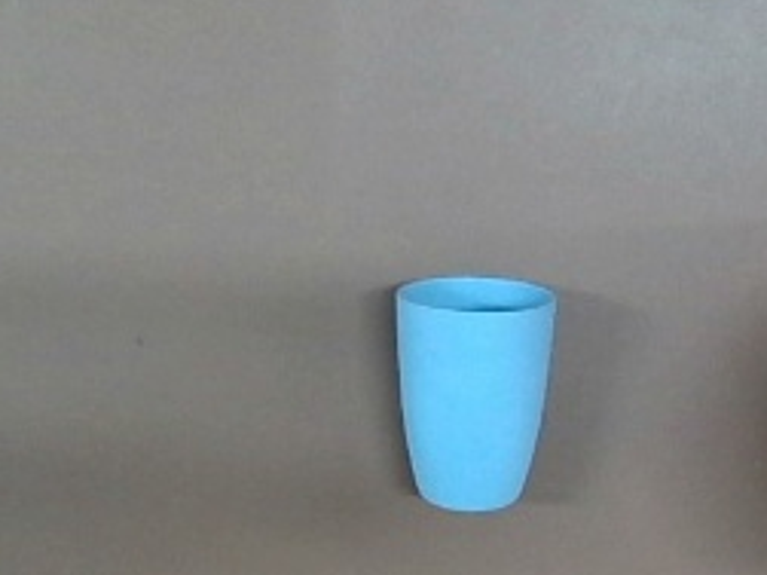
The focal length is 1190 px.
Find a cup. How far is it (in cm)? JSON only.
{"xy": [478, 393], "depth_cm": 56.2}
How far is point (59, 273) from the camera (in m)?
0.620
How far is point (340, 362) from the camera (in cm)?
62.6
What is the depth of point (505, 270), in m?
0.613
